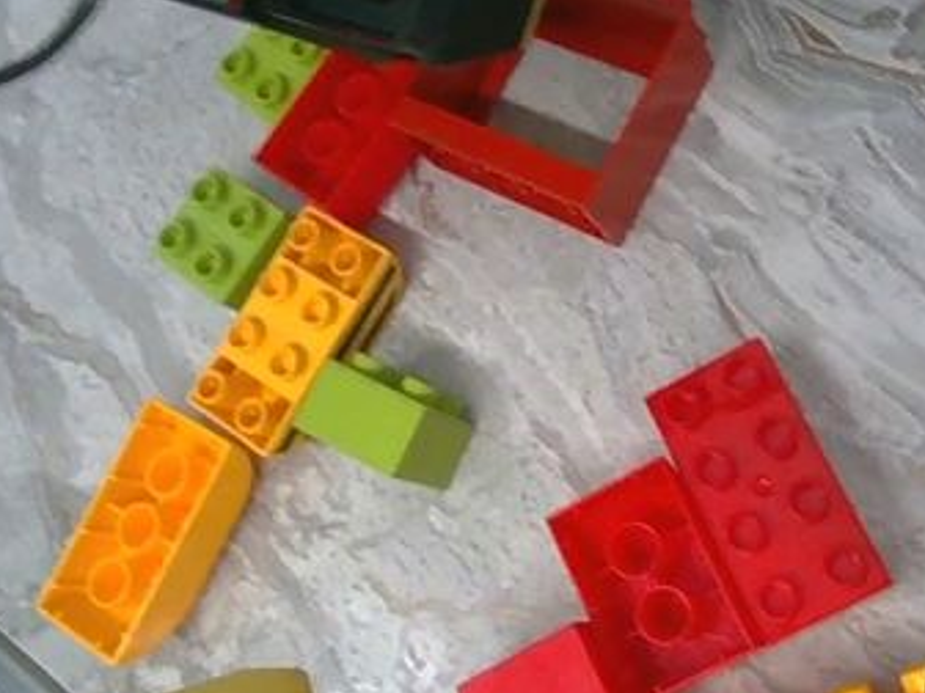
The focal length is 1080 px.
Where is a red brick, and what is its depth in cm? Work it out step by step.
Position in the image: (714, 523)
Opposite edges: (702, 370), (825, 616)
Size in pixels = sqrt((825 - 702)^2 + (616 - 370)^2) = 275 px
Physical size: about 6.1 cm
Distance = focal length * physical size / size in pixels = 1080 * 6.1 / 275 = 24.0 cm
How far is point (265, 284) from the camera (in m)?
0.293
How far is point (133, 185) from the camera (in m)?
0.344
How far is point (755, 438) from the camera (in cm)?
24.4
